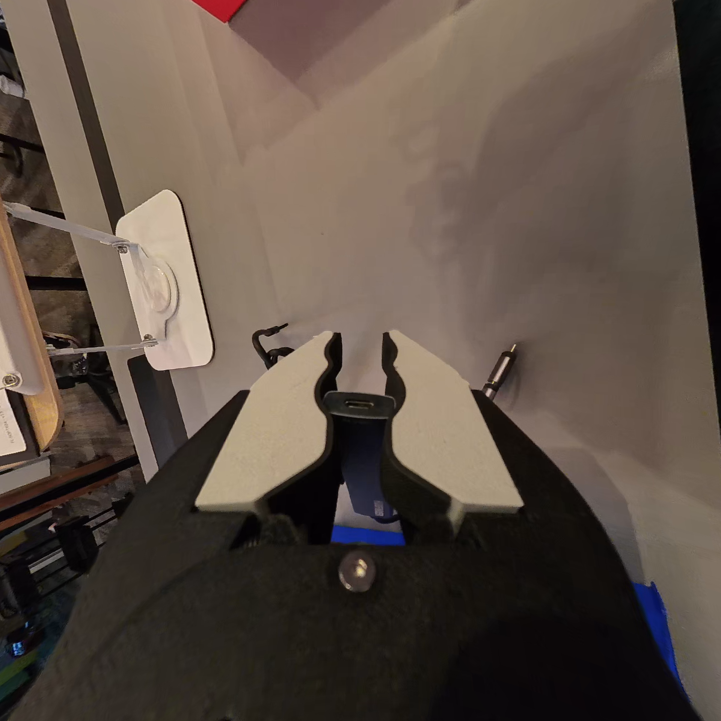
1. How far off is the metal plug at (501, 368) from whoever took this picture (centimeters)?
The camera is 22.7 centimeters from the metal plug at (501, 368).
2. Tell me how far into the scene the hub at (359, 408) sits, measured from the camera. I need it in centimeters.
I'd say 9.0 centimeters.
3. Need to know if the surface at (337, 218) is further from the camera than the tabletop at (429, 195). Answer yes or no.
Yes.
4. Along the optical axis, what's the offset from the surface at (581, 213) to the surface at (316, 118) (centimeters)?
The gap is 7.5 centimeters.
